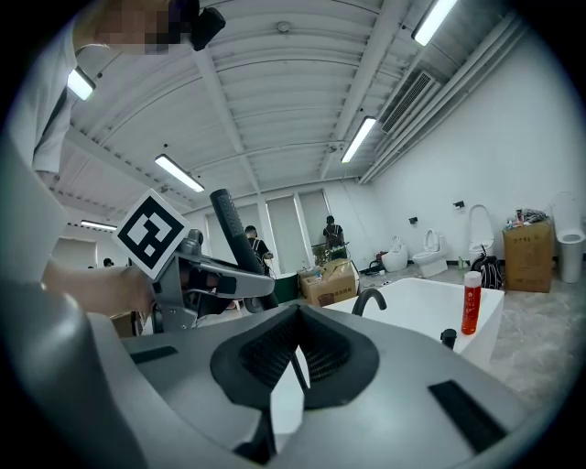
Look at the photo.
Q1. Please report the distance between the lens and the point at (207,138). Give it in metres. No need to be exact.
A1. about 2.2 meters

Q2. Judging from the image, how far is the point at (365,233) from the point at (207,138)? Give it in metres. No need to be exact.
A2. about 5.4 meters

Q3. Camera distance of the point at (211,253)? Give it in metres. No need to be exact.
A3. about 4.7 meters

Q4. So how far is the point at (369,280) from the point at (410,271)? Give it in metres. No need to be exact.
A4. about 1.2 meters

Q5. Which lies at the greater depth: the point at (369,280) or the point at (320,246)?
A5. the point at (320,246)

